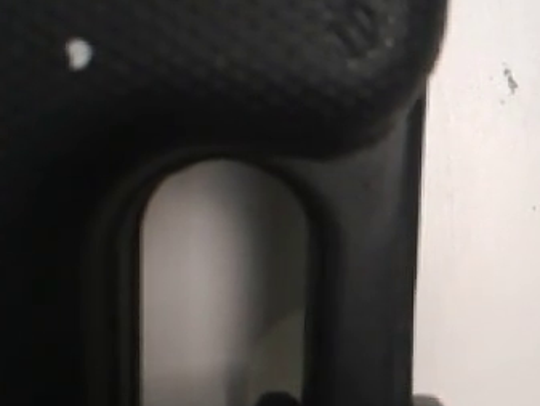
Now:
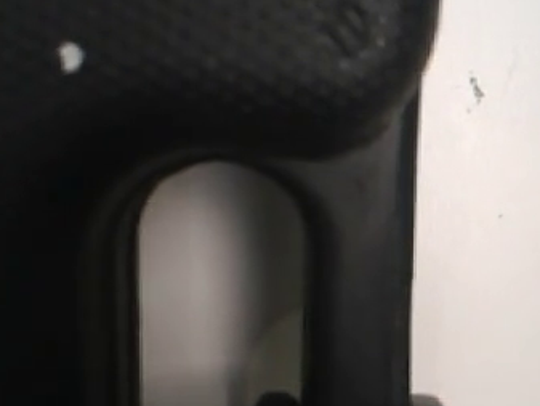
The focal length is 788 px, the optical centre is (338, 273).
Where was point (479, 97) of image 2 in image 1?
[513, 88]
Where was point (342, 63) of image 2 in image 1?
moved
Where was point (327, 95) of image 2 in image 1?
moved
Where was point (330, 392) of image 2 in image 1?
moved
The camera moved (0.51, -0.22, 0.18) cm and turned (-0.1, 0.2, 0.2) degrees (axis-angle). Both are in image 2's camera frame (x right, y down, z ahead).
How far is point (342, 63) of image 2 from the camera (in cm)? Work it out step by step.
In image 1: it moved, so can't triangulate
Depth by eye ≈ 8.8 cm
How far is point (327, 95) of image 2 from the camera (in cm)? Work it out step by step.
In image 1: it moved, so can't triangulate
Depth by eye ≈ 8.9 cm
